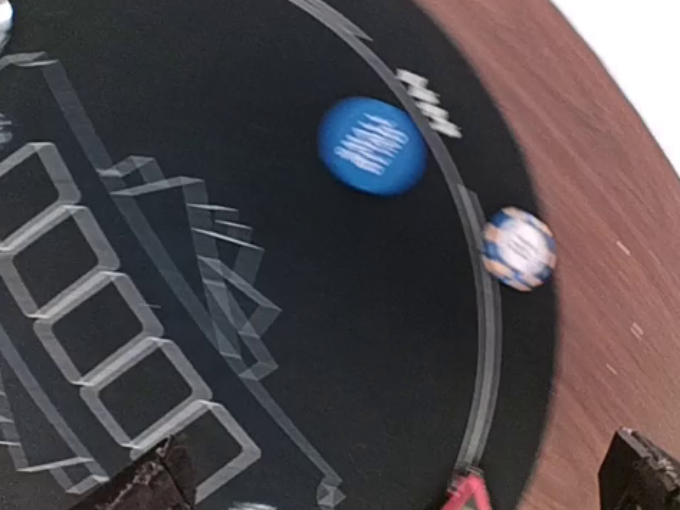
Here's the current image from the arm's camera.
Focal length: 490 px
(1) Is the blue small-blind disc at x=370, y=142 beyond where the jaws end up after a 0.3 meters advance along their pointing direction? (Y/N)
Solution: N
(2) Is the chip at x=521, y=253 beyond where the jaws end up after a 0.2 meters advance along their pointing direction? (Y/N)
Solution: N
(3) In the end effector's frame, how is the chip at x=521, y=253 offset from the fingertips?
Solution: The fingertips will meet the chip at x=521, y=253 after a gripper-frame move of 7 centimeters to the right, 4 centimeters down and 17 centimeters forward.
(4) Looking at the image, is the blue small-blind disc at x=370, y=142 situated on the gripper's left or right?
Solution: Relative to my fingers, the blue small-blind disc at x=370, y=142 is on my left.
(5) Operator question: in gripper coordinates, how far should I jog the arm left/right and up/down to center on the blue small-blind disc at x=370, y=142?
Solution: In the gripper's frame, pointing the fingers straight at the blue small-blind disc at x=370, y=142 calls for a shift of 1 centimeter to the left and 2 centimeters up.
